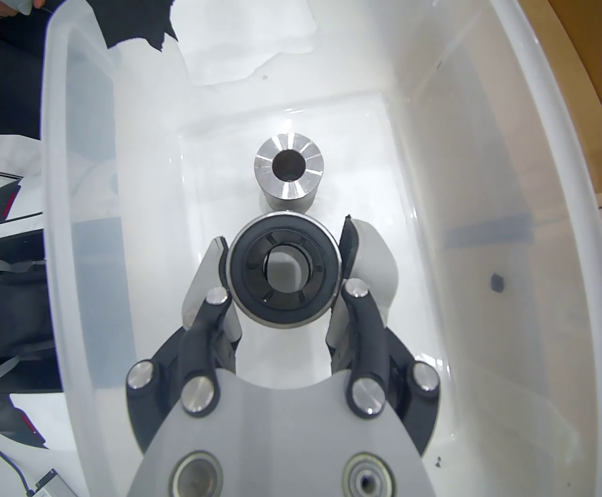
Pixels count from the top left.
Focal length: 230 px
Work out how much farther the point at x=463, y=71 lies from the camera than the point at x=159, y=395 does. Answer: about 4.2 cm
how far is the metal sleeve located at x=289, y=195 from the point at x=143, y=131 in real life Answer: about 11.7 cm
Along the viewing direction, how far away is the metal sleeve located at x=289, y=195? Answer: about 11.9 cm
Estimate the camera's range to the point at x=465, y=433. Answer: about 14.6 cm
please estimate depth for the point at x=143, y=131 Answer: about 15.0 cm
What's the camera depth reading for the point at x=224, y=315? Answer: about 8.1 cm
